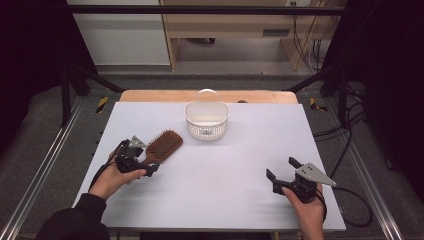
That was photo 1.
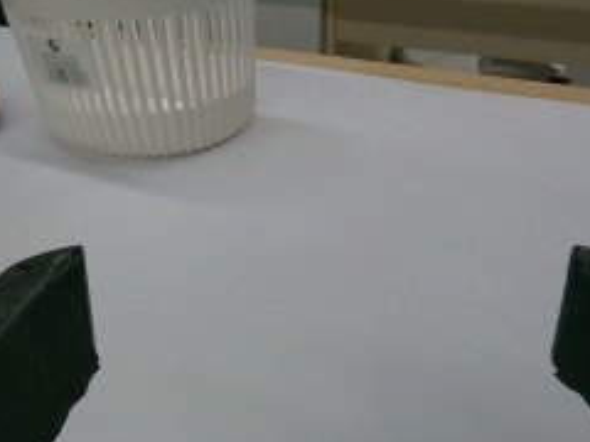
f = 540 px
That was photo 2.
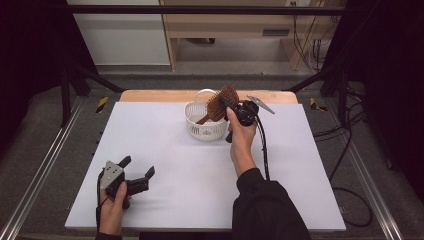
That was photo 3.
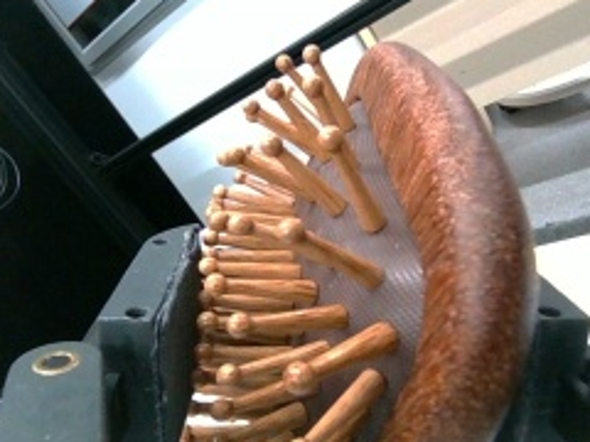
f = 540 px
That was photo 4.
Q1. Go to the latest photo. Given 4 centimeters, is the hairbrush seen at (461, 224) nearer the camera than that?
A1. No.

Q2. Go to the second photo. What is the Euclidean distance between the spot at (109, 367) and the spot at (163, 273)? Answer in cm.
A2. 5.3 centimeters.

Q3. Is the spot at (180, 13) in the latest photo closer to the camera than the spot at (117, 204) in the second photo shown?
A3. No.

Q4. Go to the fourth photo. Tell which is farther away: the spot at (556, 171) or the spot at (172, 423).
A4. The spot at (556, 171).

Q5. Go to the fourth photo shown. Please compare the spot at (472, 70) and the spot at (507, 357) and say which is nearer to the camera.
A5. The spot at (507, 357).

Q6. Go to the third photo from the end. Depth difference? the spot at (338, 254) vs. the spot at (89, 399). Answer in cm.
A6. 6.3 centimeters.

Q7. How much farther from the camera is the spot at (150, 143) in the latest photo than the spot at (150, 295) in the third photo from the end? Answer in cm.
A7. 103.5 centimeters.

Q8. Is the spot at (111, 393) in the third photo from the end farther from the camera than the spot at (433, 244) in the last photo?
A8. Yes.

